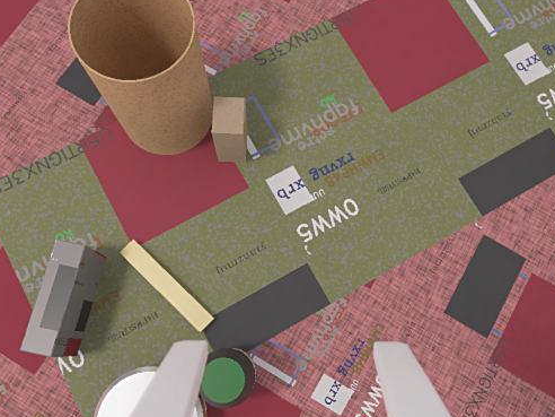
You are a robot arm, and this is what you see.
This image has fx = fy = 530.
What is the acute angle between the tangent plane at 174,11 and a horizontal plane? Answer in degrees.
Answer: 90
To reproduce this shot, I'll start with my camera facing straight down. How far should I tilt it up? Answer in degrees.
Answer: 15
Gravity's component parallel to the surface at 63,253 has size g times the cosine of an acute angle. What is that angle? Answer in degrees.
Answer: 90
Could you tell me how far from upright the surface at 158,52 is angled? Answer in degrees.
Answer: 0
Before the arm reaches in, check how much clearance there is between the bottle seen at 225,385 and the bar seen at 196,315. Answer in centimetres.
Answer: 2.2
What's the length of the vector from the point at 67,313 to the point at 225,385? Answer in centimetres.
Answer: 14.1
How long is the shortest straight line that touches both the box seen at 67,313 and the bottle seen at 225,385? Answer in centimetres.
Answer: 10.9
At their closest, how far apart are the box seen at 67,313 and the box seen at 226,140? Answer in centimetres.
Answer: 13.2
